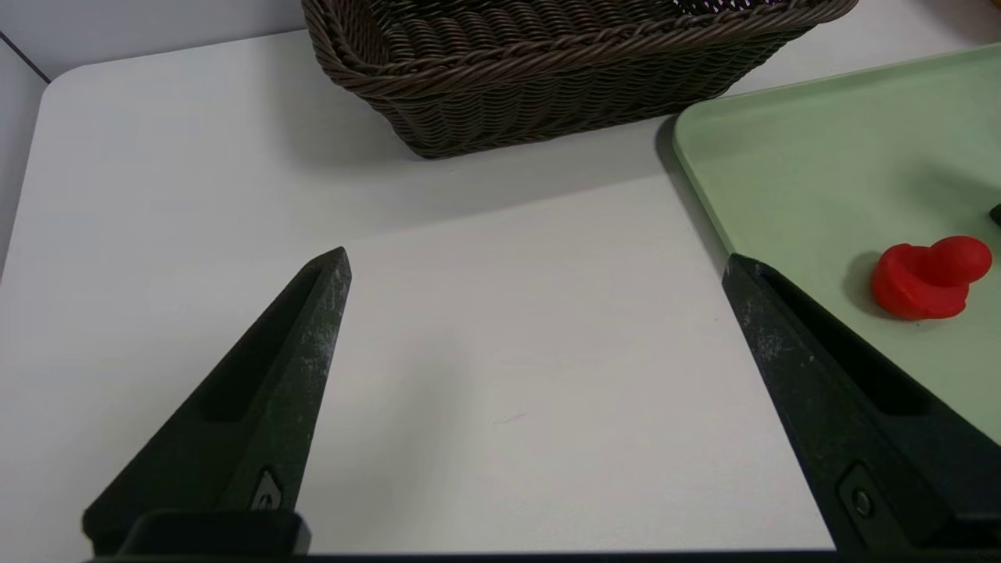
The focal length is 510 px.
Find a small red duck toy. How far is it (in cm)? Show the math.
Position in the image: (926, 274)
Endpoints: (927, 247), (938, 318)
Apparent span = sqrt((938 - 927)^2 + (318 - 247)^2) = 72 px
True span ≈ 3.8 cm
Distance = focal length * true span / apparent span = 510 * 3.8 / 72 = 26.9 cm
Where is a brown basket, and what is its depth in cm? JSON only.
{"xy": [485, 73], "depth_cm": 23.6}
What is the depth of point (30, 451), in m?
0.255
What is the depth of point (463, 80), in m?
0.237
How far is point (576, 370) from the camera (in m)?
0.271
